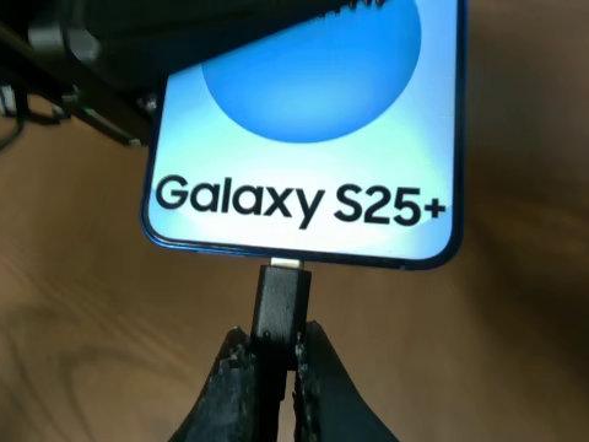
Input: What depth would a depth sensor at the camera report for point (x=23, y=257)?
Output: around 39.1 centimeters
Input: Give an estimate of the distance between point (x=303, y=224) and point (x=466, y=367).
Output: around 21.0 centimeters
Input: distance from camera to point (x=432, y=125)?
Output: around 9.3 centimeters
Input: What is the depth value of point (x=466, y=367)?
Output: around 25.3 centimeters
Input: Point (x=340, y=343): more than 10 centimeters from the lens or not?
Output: yep
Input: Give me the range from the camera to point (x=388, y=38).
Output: around 9.7 centimeters
